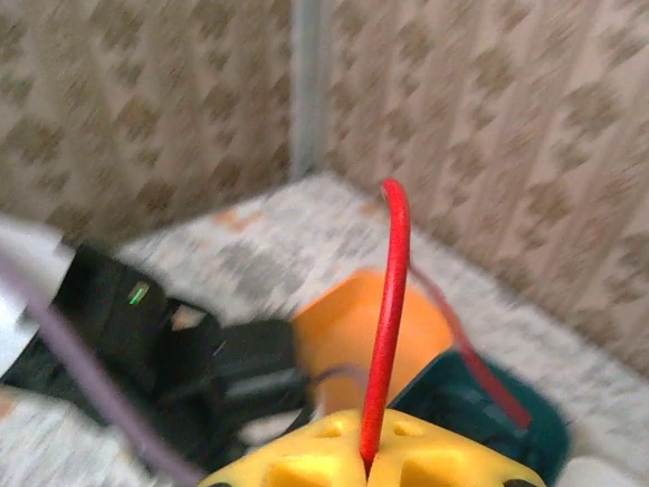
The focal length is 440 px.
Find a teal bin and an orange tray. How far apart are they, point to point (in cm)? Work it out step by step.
Teal bin: at (445, 397), depth: about 52.8 cm
Orange tray: at (336, 328), depth: about 59.5 cm
Gap across the image: about 15.4 cm
Depth gap = 59.5 - 52.8 = 6.7 cm
Straight-line distance = sqrt(gap across the image^2 + depth gap^2) = sqrt(15.4^2 + 6.7^2) = 16.8 cm
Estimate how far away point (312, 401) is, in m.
0.28
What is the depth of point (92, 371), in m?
0.20
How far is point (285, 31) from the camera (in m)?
0.76
